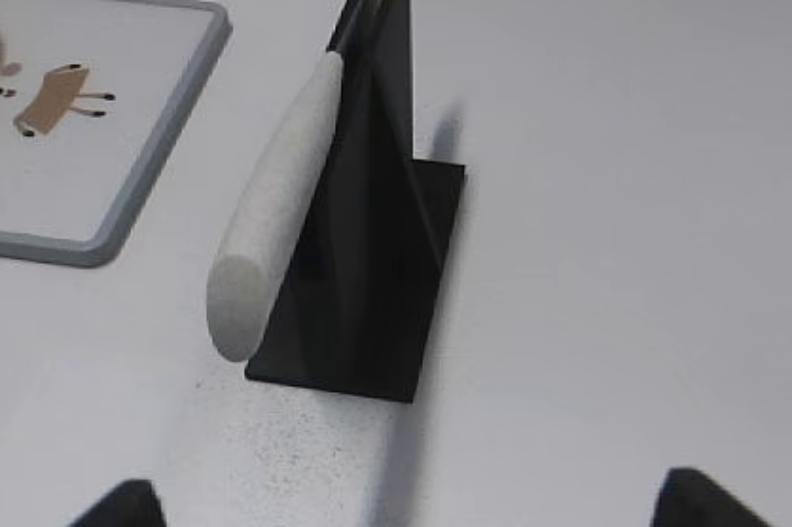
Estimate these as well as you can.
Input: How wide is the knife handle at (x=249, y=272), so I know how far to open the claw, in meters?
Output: Around 0.021 m, I'd say.
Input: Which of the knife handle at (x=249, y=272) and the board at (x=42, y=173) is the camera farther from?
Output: The board, it's more distant.
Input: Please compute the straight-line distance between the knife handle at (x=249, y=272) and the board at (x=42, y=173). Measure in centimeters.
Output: Around 28.5 cm.
